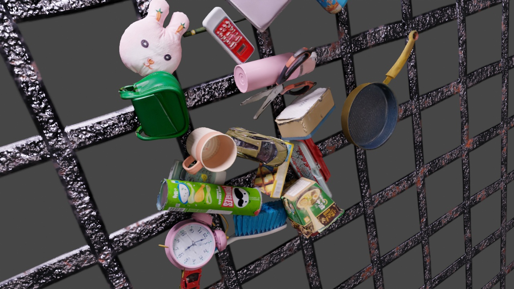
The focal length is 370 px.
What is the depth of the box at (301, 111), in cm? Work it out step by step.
Edge pixels: (281, 138), (330, 90)
True size across the view ≈ 16.8 cm
Size in pixels = √((330 - 281)² + (138 - 90)²) = 69 px
Depth = focal length · true size / size in pixels = 370 · 16.8 / 69 = 90.1 cm
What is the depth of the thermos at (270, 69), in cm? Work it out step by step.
Edge pixels: (234, 79), (316, 57)
True size across the view ≈ 20.0 cm
Size in pixels = √((316 - 234)² + (79 - 57)²) = 85 px
Depth = focal length · true size / size in pixels = 370 · 20.0 / 85 = 87.1 cm
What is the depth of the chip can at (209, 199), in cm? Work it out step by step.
Edge pixels: (158, 194), (262, 202)
True size across the view ≈ 23.9 cm
Size in pixels = √((262 - 158)² + (202 - 194)²) = 104 px
Depth = focal length · true size / size in pixels = 370 · 23.9 / 104 = 85.0 cm
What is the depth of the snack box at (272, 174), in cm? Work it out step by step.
Edge pixels: (282, 140), (268, 195)
True size across the view ≈ 14.4 cm
Size in pixels = √((282 - 268)² + (195 - 140)²) = 57 px
Depth = focal length · true size / size in pixels = 370 · 14.4 / 57 = 93.5 cm
